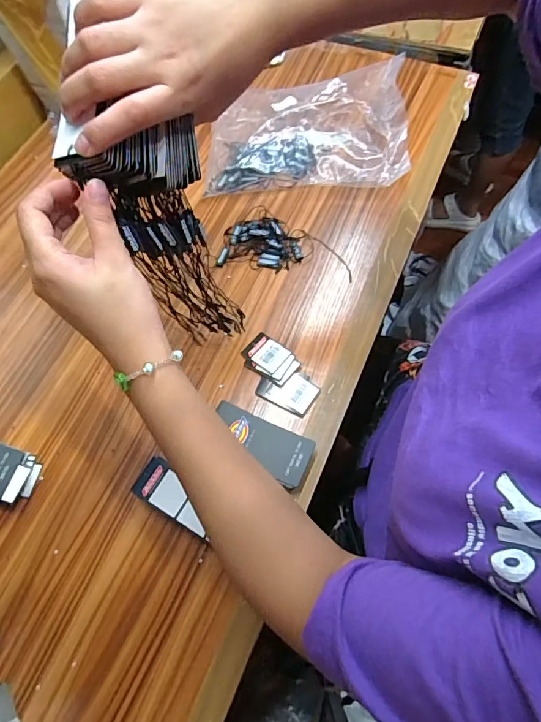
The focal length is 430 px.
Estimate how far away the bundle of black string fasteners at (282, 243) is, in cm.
56.4
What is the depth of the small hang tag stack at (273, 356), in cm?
49.8
